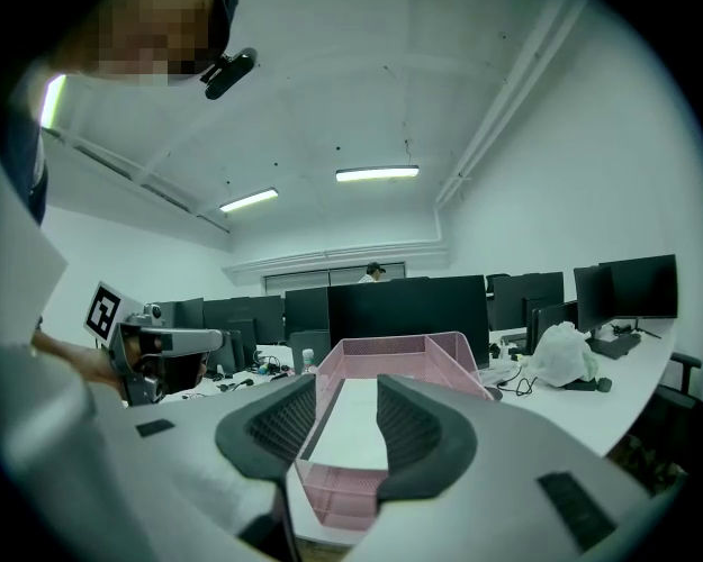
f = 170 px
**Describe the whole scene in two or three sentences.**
A gripper with two dark jaws faces a pink mesh basket on a white desk in an office. Dark monitors, cables and a white plastic bag are on the desks, and a person in a dark cap is visible in the background. Another person is partly in view on the left, near a second gripper-like device with a black-and-white marker.

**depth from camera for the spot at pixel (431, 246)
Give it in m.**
Roughly 3.20 metres.

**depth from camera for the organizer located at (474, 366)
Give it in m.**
Roughly 0.29 metres.

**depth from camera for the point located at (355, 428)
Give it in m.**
Roughly 0.17 metres.

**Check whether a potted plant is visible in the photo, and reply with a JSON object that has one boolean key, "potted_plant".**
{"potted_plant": false}

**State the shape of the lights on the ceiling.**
They are long, narrow rectangles.

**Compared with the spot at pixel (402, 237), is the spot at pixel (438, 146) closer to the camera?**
Yes.

